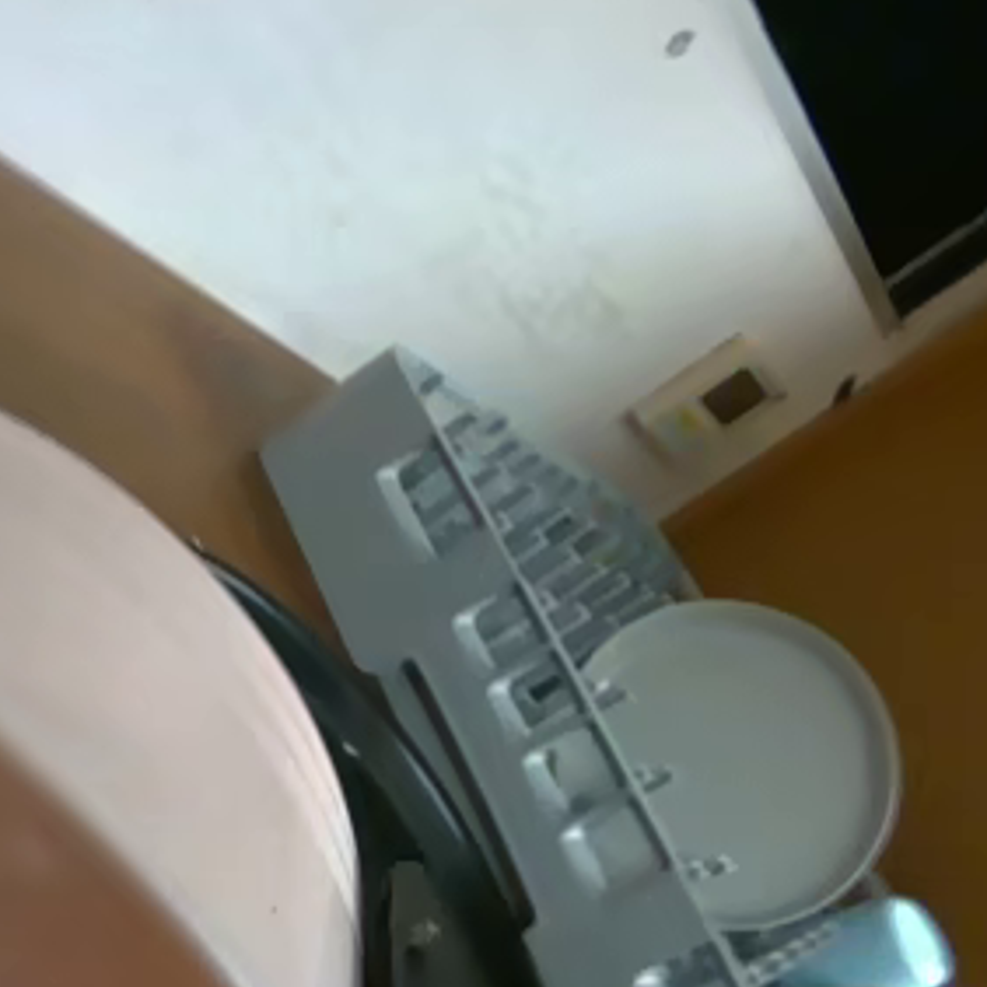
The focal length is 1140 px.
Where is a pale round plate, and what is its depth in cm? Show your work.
Pixel: (754, 712)
Edge pixels: (688, 603), (837, 893)
Size in the image = √((837 − 688)² + (893 − 603)²) = 326 px
Actual size ≈ 18.3 cm
Depth = focal length × actual size ÷ size in the image = 1140 × 18.3 ÷ 326 = 64.0 cm
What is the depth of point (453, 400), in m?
0.734
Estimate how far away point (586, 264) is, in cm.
88.0
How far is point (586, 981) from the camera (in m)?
0.516
